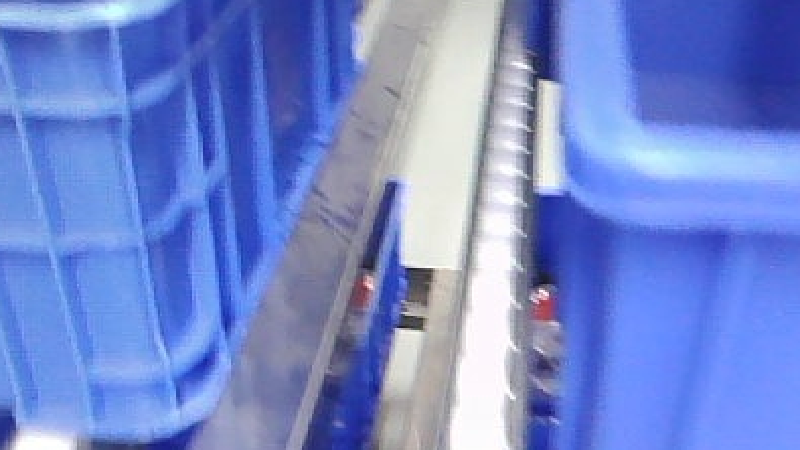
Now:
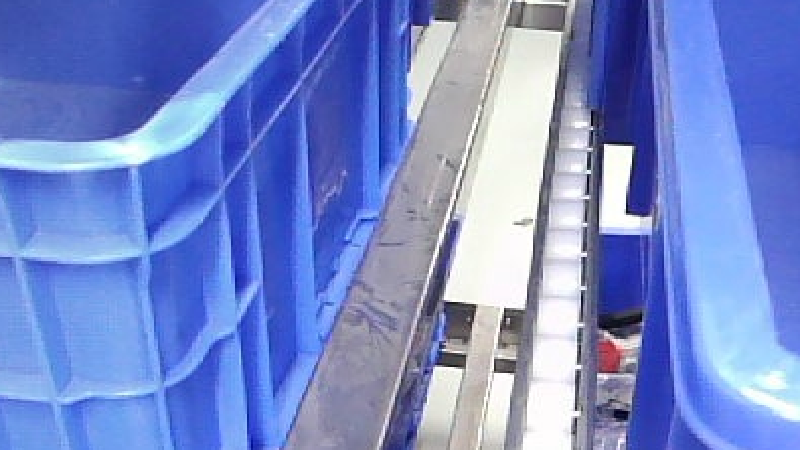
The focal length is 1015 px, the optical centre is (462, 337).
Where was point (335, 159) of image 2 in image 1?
[287, 82]
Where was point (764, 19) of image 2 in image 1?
out of view
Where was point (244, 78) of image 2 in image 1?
out of view
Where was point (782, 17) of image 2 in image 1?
out of view
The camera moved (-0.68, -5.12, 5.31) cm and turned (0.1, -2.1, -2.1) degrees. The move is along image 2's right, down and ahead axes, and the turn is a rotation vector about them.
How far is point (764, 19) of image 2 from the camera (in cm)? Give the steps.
In image 1: out of view, so can't triangulate
Estimated depth ≈ 60.3 cm
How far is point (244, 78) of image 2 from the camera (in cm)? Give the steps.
In image 1: out of view, so can't triangulate
Estimated depth ≈ 29.4 cm
